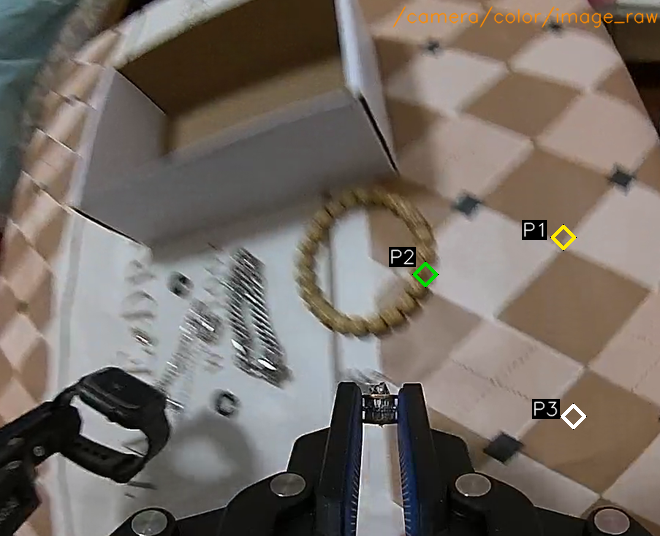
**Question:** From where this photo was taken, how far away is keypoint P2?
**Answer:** The depth is 8.5in.

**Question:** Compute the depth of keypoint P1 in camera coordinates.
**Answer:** About 7.8in.

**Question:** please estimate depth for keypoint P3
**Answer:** The camera is 6.7in from keypoint P3.

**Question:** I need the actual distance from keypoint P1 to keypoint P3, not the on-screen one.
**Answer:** That's roughly 3.4in.

